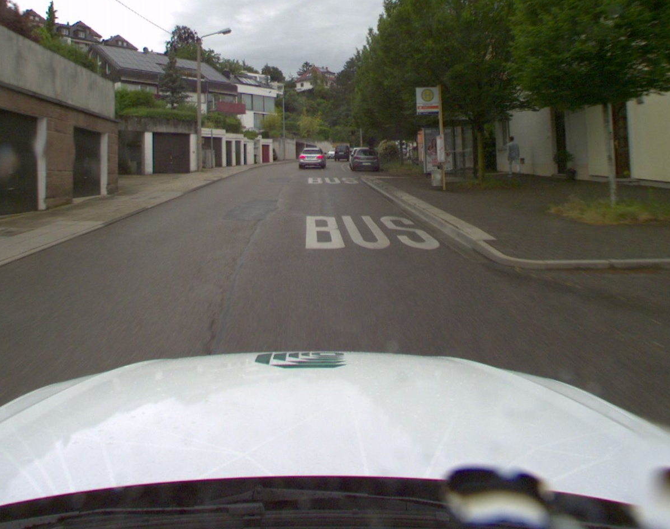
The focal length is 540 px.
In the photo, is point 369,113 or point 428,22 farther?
point 369,113

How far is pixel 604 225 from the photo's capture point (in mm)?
9936

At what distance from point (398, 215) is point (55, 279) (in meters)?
7.66

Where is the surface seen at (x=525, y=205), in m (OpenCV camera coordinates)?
(4.31, -1.38, 12.84)

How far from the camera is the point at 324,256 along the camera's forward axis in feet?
25.6

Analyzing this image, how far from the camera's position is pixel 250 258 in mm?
7522

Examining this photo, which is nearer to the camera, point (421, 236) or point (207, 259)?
point (207, 259)

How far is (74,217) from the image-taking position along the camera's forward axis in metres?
11.5

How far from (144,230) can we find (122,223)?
1245 millimetres

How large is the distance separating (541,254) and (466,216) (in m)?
3.26

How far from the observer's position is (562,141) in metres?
20.3

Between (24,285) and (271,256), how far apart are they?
3090mm

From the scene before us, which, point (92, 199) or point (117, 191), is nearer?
point (92, 199)

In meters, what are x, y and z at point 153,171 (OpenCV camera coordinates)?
(-10.33, -5.11, 29.43)

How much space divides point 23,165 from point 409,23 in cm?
1197

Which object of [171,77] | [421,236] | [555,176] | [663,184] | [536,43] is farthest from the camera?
[171,77]

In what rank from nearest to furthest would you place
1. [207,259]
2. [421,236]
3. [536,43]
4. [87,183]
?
[207,259] → [421,236] → [536,43] → [87,183]

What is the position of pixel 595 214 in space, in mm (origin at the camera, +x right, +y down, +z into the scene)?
(4888, -992, 10774)

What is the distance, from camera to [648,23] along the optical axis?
32.3 feet

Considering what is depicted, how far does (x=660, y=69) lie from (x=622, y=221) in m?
2.82

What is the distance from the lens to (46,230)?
980 centimetres

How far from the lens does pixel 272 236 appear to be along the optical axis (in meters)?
9.49

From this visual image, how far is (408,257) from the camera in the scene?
781 cm
